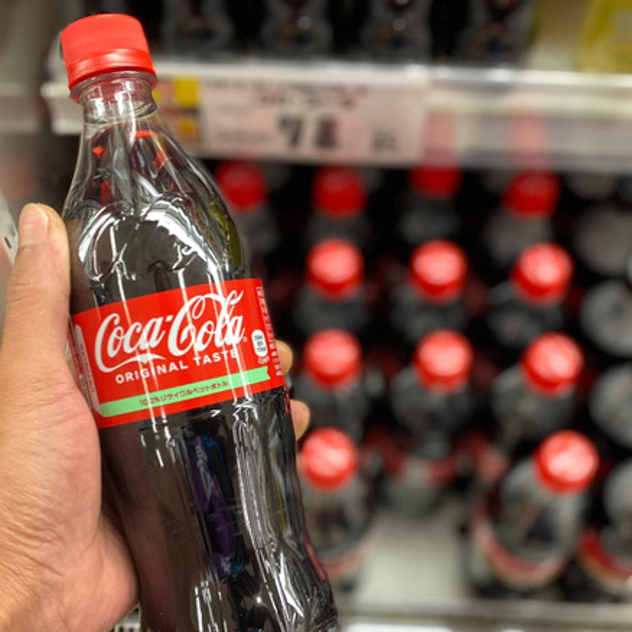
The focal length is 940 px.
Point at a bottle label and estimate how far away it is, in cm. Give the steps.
Position in the image: (175, 351)
Edges: (77, 371), (270, 332)
Apparent size = sqrt((270 - 77)**2 + (371 - 332)**2) = 197 px
Actual size ~ 6.5 cm
Distance = focal length * actual size / apparent size = 940 * 6.5 / 197 = 31.0 cm
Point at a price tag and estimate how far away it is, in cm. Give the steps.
Position in the image: (315, 117)
Edges: (199, 114), (424, 120)
Apparent size = sqrt((424 - 199)**2 + (120 - 114)**2) = 225 px
Actual size ~ 9.6 cm
Distance = focal length * actual size / apparent size = 940 * 9.6 / 225 = 40.1 cm
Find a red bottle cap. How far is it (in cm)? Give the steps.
Position in the image: (104, 48)
Edges: (62, 52), (145, 41)
Apparent size = sqrt((145 - 62)**2 + (52 - 41)**2) = 84 px
Actual size ~ 2.7 cm
Distance = focal length * actual size / apparent size = 940 * 2.7 / 84 = 30.2 cm
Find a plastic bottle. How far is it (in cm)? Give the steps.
Position in the image: (531, 518)
Edges: (485, 593), (582, 435)
Apparent size = sqrt((582 - 485)**2 + (593 - 435)**2) = 185 px
Actual size ~ 10.2 cm
Distance = focal length * actual size / apparent size = 940 * 10.2 / 185 = 51.8 cm
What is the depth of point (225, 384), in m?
0.313
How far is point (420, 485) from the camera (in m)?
0.585
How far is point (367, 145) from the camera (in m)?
0.412
